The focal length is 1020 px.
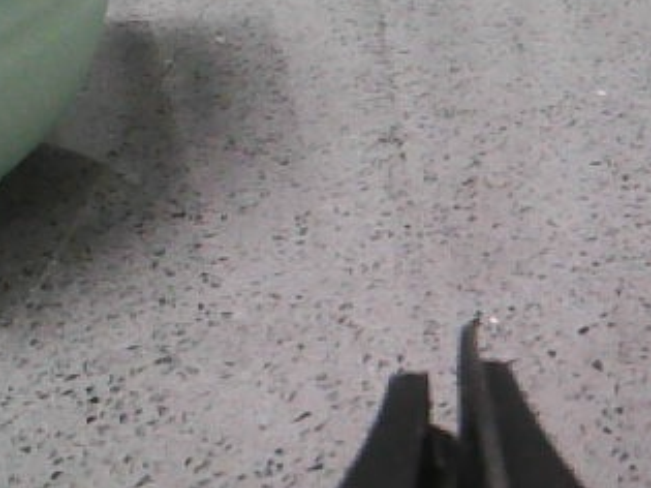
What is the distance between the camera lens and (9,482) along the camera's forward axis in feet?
0.695

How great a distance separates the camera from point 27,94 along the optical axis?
25.6 centimetres

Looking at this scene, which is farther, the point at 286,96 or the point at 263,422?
the point at 286,96

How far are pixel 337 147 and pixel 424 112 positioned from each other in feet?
0.100

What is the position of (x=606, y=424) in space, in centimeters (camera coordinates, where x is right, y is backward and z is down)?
(5.4, -19.4, 3.5)

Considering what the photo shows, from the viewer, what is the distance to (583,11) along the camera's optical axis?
1.150 ft

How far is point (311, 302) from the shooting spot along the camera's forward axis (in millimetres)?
241

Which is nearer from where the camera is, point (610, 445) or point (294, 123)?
point (610, 445)

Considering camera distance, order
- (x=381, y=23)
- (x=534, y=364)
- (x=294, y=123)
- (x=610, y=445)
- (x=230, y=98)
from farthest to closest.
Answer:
(x=381, y=23) → (x=230, y=98) → (x=294, y=123) → (x=534, y=364) → (x=610, y=445)

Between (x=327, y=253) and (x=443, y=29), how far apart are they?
13.3cm

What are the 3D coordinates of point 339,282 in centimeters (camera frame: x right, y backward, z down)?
(0.4, -24.5, 0.9)

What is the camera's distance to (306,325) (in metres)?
0.234

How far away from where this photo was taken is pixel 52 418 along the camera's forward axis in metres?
0.224

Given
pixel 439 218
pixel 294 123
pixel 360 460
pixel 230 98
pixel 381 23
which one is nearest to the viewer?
pixel 360 460

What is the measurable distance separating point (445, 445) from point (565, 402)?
111mm

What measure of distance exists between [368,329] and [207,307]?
0.041 m

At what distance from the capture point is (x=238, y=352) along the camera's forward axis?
0.758 ft

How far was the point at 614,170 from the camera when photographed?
0.868 feet

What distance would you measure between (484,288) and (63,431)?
0.095 meters

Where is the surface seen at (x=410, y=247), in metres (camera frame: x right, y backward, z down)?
(0.021, -0.252, 0.001)

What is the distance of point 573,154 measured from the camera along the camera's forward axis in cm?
27.5

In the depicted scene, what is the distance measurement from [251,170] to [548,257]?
0.319 ft

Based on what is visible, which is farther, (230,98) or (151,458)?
(230,98)
